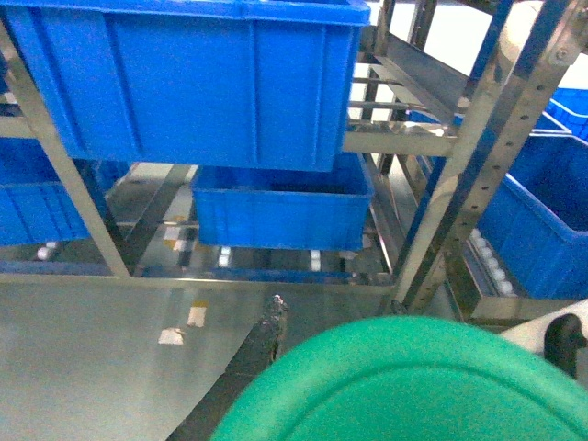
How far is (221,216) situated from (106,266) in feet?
0.997

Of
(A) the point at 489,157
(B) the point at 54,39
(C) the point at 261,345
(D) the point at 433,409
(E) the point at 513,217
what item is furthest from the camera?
(E) the point at 513,217

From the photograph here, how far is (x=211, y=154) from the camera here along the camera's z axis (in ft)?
1.410

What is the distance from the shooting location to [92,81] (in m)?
0.380

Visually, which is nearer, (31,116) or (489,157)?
(31,116)

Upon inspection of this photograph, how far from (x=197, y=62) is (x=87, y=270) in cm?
70.3

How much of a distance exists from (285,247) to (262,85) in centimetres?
60.8

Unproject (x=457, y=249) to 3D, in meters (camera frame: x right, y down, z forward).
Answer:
(0.365, 0.047, 0.839)

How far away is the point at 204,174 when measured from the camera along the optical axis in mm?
936

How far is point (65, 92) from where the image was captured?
389mm

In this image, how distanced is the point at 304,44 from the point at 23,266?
2.900 feet

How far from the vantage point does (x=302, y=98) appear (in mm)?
383

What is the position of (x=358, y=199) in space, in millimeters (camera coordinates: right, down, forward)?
(142, -69, 870)

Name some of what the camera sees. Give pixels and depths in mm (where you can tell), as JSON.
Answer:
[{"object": "green button", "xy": [413, 387], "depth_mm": 67}, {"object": "white leg", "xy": [526, 334]}, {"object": "perforated post", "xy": [469, 165]}]

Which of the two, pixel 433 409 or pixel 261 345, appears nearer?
pixel 433 409

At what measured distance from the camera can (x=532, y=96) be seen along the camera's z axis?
572mm

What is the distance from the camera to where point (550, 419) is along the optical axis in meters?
0.065

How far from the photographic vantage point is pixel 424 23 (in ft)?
3.494
